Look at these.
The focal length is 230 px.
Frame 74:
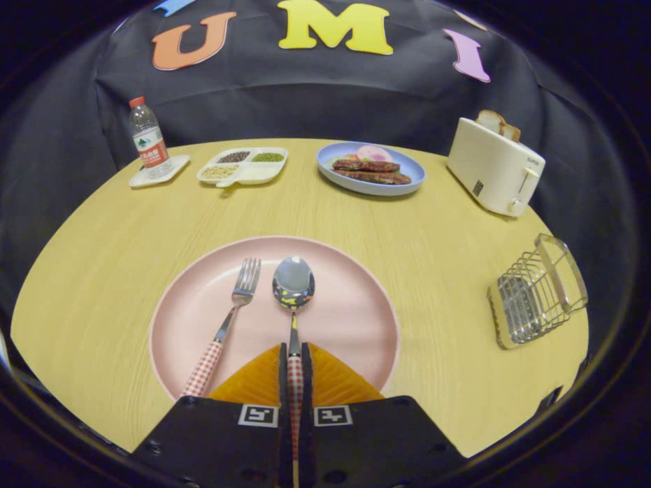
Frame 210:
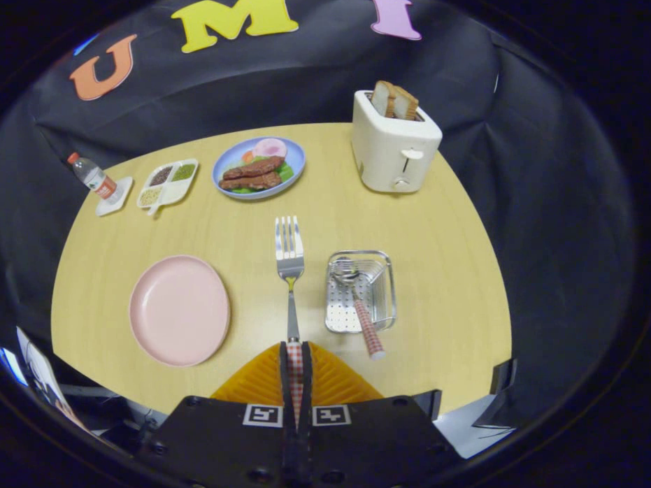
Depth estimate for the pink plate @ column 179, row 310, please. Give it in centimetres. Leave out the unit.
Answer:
30.0
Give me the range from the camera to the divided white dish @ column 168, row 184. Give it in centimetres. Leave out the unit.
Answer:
41.9
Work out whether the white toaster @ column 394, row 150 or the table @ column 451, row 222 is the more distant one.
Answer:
table
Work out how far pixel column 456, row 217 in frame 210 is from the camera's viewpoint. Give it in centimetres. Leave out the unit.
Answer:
41.2
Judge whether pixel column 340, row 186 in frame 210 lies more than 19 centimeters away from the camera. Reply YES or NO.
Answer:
YES
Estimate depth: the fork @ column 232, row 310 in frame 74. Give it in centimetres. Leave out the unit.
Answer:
17.9
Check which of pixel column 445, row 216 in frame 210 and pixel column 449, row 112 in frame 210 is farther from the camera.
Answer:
pixel column 449, row 112 in frame 210
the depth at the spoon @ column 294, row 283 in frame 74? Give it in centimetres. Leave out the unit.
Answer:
18.3
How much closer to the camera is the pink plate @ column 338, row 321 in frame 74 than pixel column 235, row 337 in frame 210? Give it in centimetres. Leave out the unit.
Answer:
11.0
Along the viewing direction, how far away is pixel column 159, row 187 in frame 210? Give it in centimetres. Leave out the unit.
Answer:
41.3
